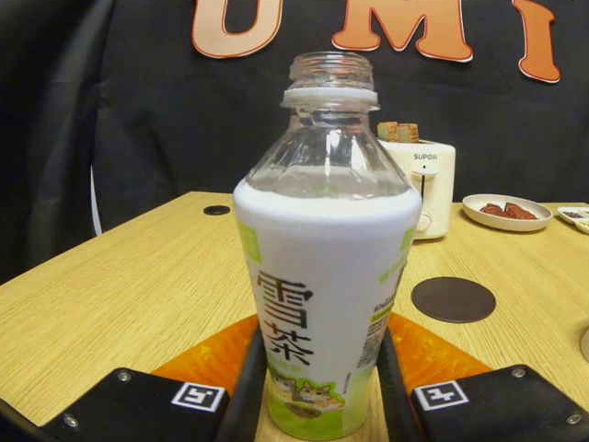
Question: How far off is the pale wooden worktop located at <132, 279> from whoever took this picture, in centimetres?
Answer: 30.1 cm.

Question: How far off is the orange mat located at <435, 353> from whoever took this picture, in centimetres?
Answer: 9.9 cm.

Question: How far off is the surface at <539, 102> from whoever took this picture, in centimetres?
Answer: 53.0 cm.

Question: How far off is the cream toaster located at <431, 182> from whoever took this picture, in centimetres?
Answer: 37.2 cm.

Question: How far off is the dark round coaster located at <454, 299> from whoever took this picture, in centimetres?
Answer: 26.1 cm.

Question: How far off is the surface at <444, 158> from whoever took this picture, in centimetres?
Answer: 36.5 cm.

